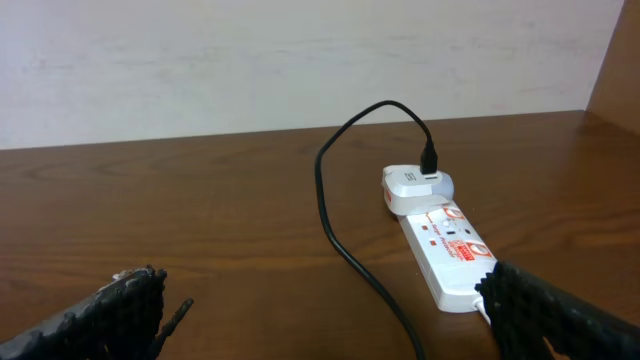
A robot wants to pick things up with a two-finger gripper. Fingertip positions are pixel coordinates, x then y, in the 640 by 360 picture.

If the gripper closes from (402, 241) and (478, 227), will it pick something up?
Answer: Yes

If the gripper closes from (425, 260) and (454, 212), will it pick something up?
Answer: No

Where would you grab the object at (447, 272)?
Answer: [[402, 242], [479, 226]]

